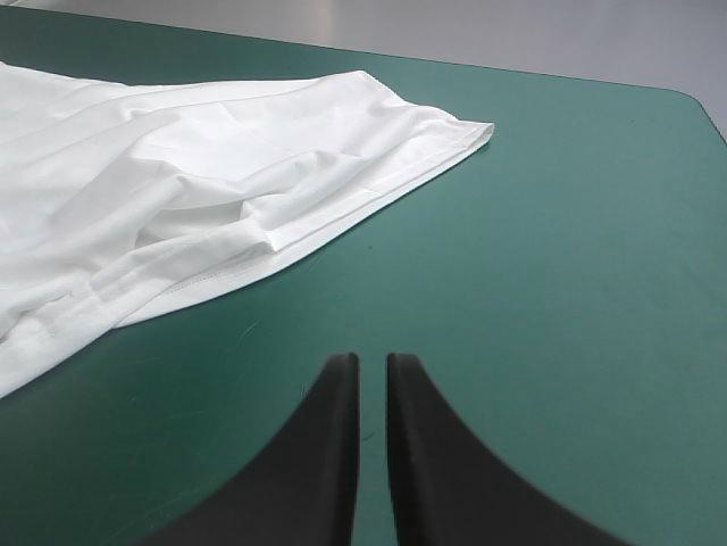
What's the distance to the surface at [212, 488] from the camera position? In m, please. roughly 0.267 m
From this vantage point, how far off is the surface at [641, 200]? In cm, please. roughly 49.2 cm
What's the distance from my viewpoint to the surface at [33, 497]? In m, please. roughly 0.258 m
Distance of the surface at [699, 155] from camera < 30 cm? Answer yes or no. no
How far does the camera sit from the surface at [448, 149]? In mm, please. roughly 530 mm
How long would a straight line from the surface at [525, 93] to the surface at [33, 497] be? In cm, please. roughly 59.7 cm
